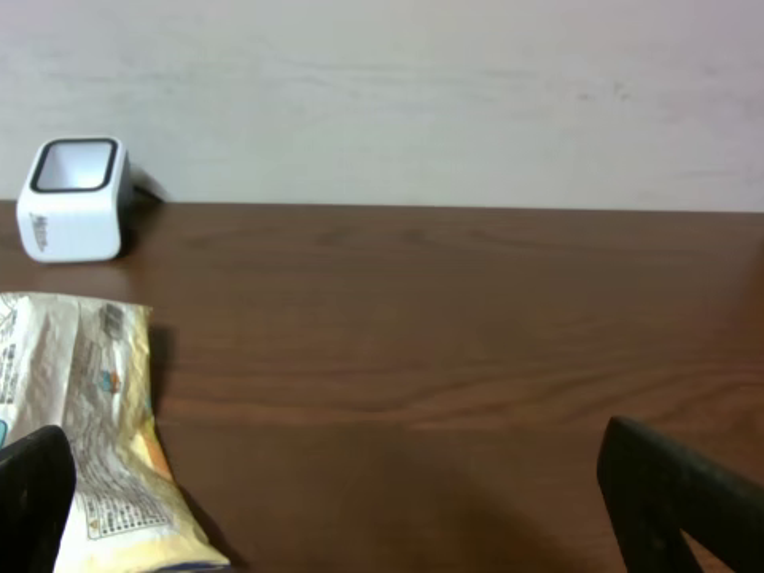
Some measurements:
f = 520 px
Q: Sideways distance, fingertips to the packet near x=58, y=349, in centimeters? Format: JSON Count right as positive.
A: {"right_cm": -14.2}
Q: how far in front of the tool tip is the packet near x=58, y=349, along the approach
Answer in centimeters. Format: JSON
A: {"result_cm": 15.7}
